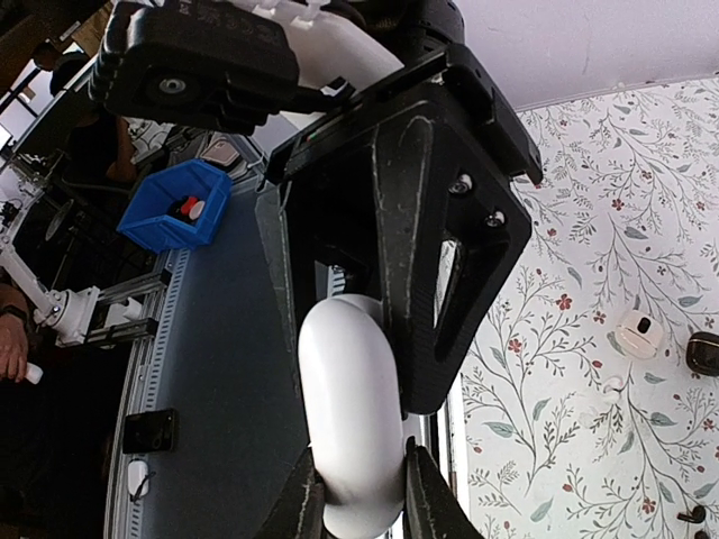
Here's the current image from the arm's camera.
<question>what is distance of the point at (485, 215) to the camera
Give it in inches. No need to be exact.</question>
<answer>5 inches</answer>
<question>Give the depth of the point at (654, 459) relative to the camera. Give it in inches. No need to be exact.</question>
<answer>11 inches</answer>
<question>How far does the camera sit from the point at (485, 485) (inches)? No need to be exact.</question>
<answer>13 inches</answer>
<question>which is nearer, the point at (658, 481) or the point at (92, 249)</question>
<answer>the point at (658, 481)</answer>
